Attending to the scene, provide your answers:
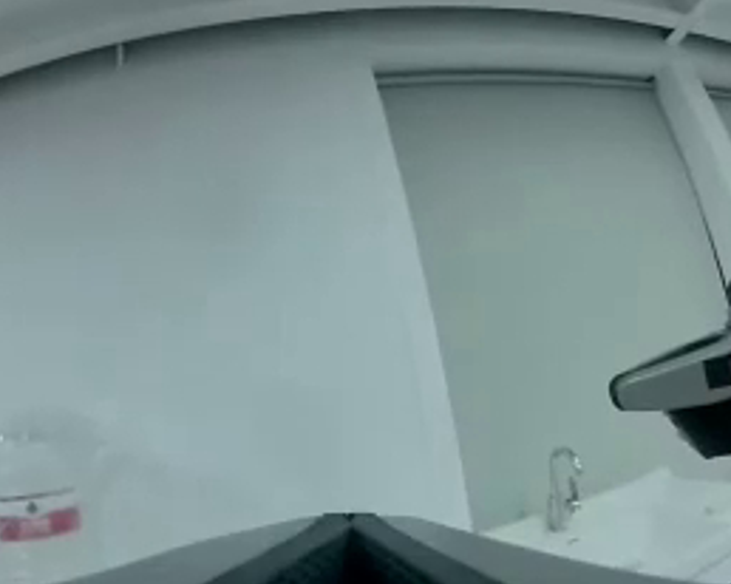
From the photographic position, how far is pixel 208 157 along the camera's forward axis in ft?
4.561

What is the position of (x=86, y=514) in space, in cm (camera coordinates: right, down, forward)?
(-66.8, 53.8, 84.1)

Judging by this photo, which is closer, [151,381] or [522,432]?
[151,381]

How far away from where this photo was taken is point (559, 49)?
1.709 m

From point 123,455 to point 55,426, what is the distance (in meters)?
0.324

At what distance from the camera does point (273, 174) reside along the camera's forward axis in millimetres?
1397

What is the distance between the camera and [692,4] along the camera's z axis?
161.4cm

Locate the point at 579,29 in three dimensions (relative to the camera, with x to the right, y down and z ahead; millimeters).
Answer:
(1030, -1251, 1762)

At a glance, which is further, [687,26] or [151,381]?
[687,26]

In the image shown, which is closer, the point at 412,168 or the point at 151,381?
the point at 151,381

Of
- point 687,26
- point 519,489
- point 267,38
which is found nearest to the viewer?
point 519,489

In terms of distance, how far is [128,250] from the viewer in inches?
50.12

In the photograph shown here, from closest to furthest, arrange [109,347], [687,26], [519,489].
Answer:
[109,347] < [519,489] < [687,26]

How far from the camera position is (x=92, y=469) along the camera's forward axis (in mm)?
912

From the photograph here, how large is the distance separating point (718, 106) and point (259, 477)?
291.8 centimetres

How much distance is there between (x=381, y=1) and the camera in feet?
4.843

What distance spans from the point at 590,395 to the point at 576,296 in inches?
14.72

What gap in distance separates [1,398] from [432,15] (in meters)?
2.210

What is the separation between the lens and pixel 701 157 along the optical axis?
5.734 feet

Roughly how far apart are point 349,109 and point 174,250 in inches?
31.63

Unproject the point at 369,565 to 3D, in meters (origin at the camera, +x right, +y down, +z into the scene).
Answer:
(0.002, 0.070, 0.098)

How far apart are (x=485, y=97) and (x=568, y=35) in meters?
0.543

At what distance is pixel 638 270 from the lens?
1.620m
